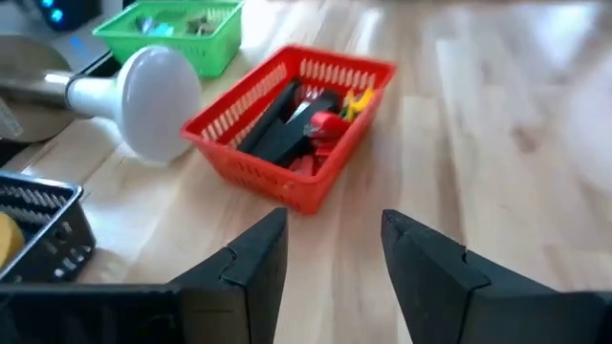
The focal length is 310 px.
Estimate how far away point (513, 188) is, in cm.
24.1
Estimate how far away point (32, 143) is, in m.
0.313
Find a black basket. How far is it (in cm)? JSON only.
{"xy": [39, 201], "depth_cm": 20.7}
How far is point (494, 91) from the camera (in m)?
0.332
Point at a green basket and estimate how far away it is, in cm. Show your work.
Pixel: (208, 51)
Edge pixels: (95, 35), (240, 40)
Apparent size = √((240 - 95)² + (40 - 35)²) = 145 px
Physical size ≈ 17.1 cm
Depth = focal length × physical size / apparent size = 310 × 17.1 / 145 = 36.6 cm
